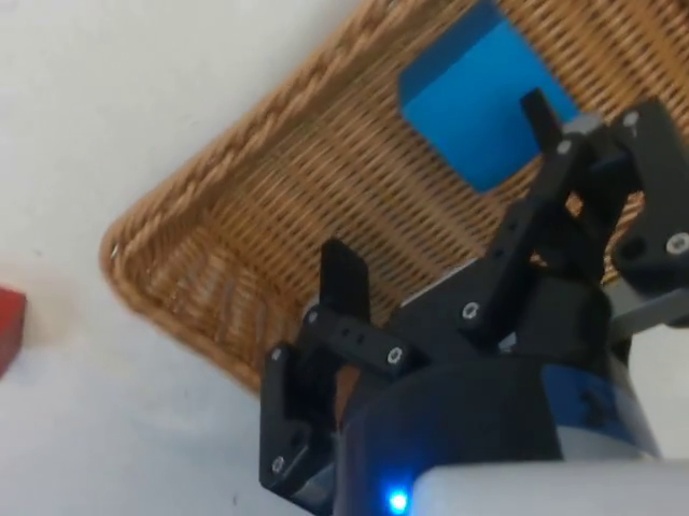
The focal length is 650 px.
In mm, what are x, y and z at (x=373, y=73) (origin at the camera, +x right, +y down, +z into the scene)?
(12, -89, 297)

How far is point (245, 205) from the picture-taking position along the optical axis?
1.100 feet

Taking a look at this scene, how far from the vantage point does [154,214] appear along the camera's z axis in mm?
281

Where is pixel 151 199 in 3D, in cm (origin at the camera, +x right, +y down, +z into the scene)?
(-8.3, -3.0, 27.7)

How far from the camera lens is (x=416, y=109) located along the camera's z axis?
0.249 meters

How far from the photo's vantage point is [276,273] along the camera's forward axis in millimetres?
360

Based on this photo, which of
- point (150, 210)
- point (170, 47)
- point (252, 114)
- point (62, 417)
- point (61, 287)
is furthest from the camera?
point (62, 417)

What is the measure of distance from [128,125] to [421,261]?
0.541 ft

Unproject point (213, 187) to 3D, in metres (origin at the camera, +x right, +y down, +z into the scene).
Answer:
(-0.058, -0.036, 0.284)

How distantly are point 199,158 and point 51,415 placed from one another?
0.277 m

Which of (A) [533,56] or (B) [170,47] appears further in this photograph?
(B) [170,47]

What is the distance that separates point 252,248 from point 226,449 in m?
0.188

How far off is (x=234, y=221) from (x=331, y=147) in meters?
0.066

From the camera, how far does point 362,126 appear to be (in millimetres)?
311

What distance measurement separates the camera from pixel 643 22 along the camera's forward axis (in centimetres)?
28.2

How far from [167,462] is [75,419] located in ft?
0.236

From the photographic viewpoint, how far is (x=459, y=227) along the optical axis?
341mm

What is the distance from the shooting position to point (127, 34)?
300mm

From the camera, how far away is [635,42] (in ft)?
0.945

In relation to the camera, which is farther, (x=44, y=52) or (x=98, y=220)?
(x=98, y=220)

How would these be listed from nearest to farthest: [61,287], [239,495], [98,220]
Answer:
[98,220] → [61,287] → [239,495]

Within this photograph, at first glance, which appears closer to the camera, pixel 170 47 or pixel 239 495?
pixel 170 47

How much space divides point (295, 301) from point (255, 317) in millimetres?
29
